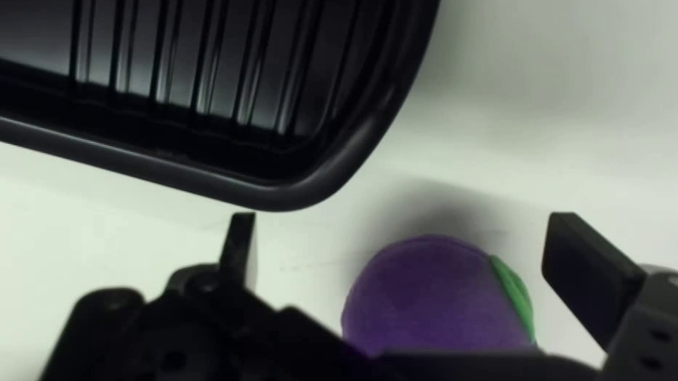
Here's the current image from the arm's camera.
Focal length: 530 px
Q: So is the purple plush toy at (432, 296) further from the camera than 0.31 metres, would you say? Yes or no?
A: No
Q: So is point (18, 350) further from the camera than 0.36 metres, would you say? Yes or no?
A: No
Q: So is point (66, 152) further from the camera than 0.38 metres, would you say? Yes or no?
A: No
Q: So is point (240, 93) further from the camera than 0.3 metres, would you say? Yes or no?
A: No
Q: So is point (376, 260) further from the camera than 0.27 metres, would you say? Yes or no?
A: No
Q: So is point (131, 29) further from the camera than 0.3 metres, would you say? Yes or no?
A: No
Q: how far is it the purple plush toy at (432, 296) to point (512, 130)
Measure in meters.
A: 0.072 metres
